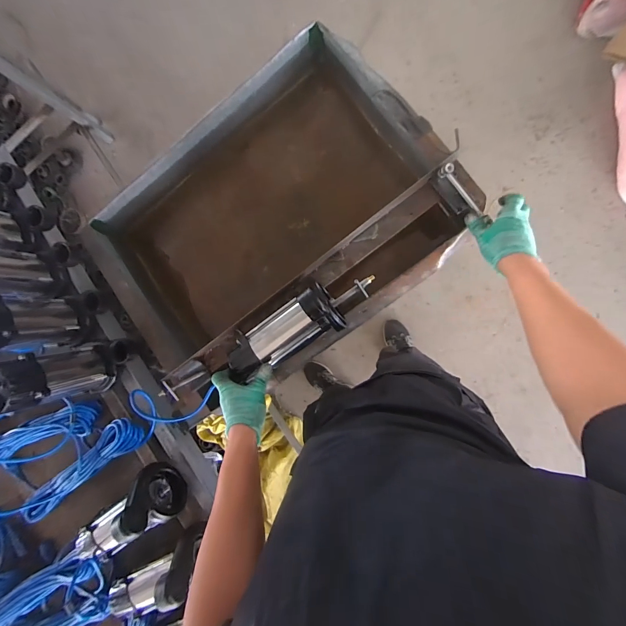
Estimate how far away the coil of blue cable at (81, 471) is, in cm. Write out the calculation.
Opposite edges: (19, 512), (138, 425)
Real span ≈ 34.1 cm
Apparent span = sqrt((138 - 19)^2 + (512 - 425)^2) = 147 px
Focal length ≈ 310 px
Distance from the camera = focal length * real span / apparent span = 310 * 34.1 / 147 = 71.9 cm
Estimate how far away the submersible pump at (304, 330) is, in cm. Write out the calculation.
Opposite edges: (227, 361), (375, 278)
Real span ≈ 32.7 cm
Apparent span = sqrt((375 - 227)^2 + (361 - 278)^2) = 170 px
Distance from the camera = focal length * real span / apparent span = 310 * 32.7 / 170 = 59.6 cm
